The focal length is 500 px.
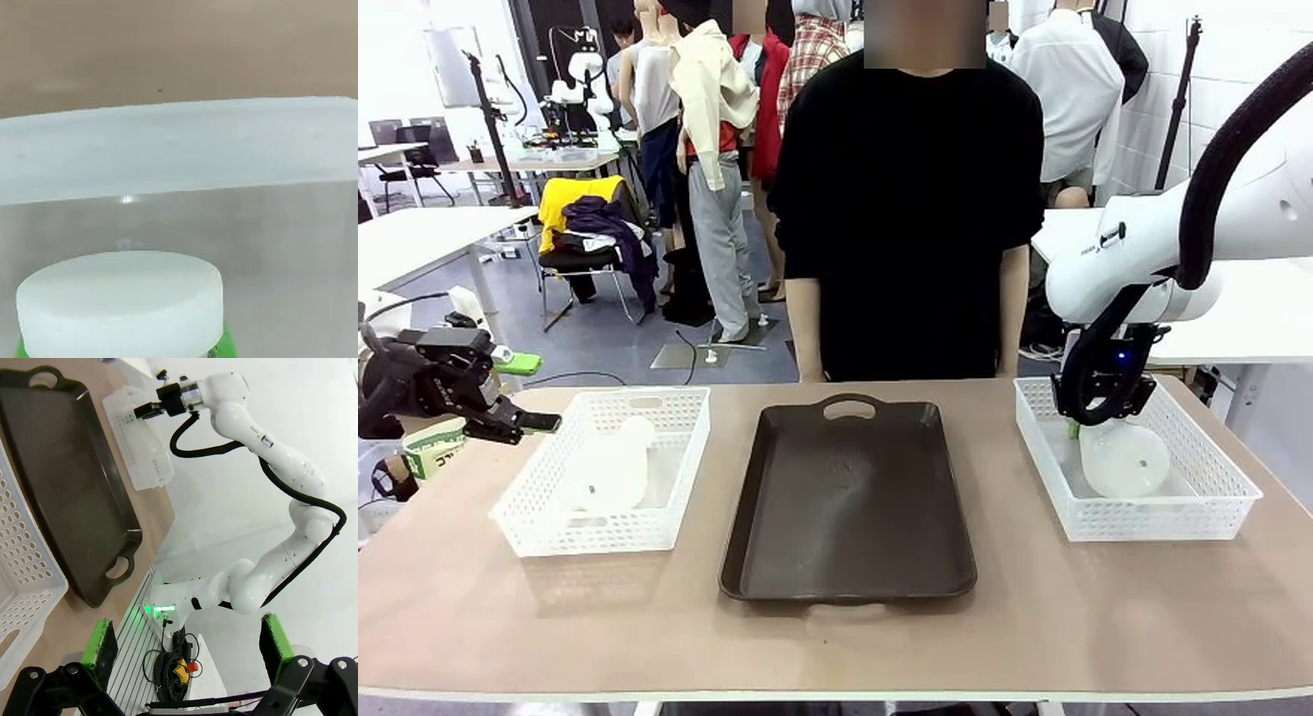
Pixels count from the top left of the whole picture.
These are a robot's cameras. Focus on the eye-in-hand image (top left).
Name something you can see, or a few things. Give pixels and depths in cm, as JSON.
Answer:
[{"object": "flat cap", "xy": [119, 312], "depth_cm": 11.2}, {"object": "basket wall", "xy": [119, 177], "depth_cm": 6.7}]

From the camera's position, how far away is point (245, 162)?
68 millimetres

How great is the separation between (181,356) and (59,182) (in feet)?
0.221

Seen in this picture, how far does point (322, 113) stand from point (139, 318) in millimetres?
66

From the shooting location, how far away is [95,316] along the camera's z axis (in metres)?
0.111

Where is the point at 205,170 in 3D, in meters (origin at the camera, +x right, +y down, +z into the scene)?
(0.004, -0.001, 0.068)

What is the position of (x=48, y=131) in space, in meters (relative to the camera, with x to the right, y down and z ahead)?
(-0.017, -0.006, 0.064)

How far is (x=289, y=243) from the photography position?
6.17 inches

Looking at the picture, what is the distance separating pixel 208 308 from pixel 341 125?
6.9cm

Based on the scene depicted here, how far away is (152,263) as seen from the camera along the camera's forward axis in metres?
0.133

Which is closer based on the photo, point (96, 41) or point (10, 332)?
point (96, 41)

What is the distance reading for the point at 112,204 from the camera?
14.8cm

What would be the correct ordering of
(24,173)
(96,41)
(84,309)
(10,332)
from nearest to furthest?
(24,173)
(84,309)
(96,41)
(10,332)

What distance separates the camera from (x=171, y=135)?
6.5 centimetres

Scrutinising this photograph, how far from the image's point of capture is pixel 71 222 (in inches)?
5.82

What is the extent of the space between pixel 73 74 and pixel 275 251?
81mm

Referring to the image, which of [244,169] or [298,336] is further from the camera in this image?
[298,336]

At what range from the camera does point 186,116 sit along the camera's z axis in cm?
6.5
